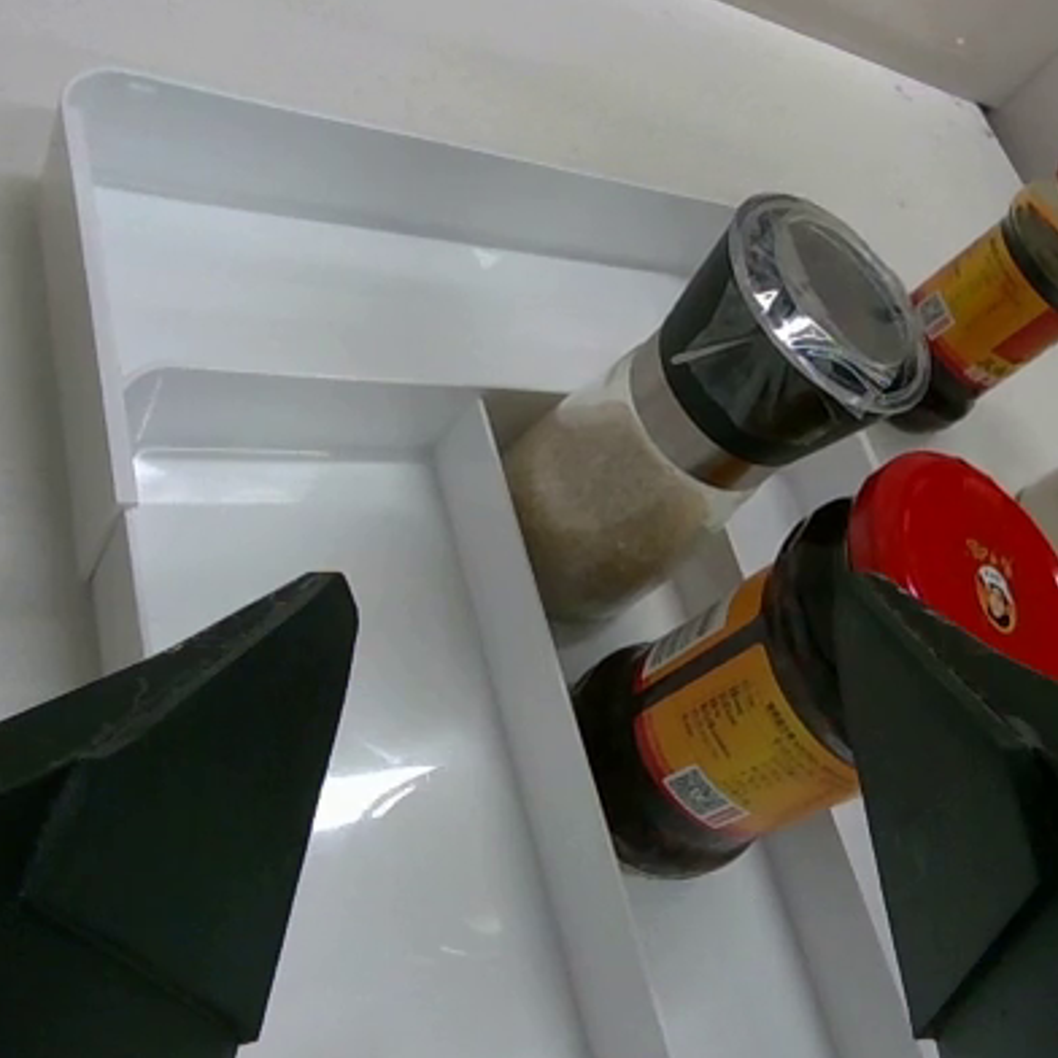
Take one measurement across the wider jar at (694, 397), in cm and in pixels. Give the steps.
Actual size ≈ 12.2 cm
Edges: (519, 521), (883, 265)
Apparent size = √((883 - 519)² + (521 - 265)²) = 445 px
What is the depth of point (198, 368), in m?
0.256
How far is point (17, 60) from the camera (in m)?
0.320
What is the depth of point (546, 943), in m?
0.272
